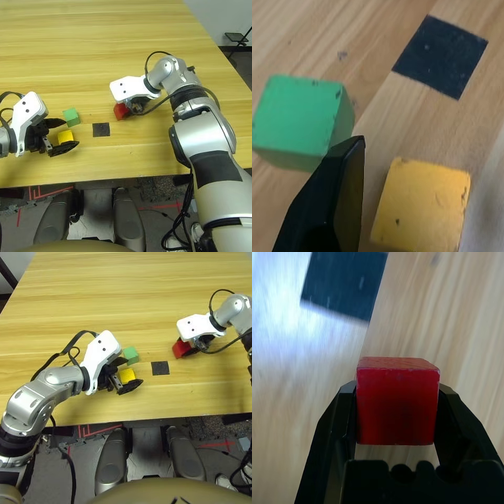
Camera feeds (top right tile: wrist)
Tell me by how much the point at (419,33) is farther from the camera than the point at (254,226). (in centimeters) A rough figure will do.
Around 4 centimeters.

The point at (495,76) or the point at (370,220): which one is farther away from the camera?
The point at (495,76).

Depth comparison between the point at (433,200) and the point at (375,150): which is farther?
The point at (375,150).

Let me know the depth of the point at (478,105). (in centimeters) A rough figure will do.
Around 20 centimeters.

